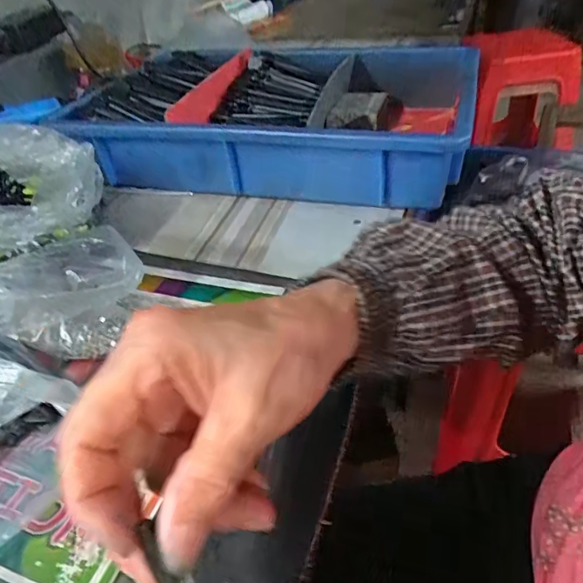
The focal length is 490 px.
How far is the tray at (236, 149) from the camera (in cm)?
57.6
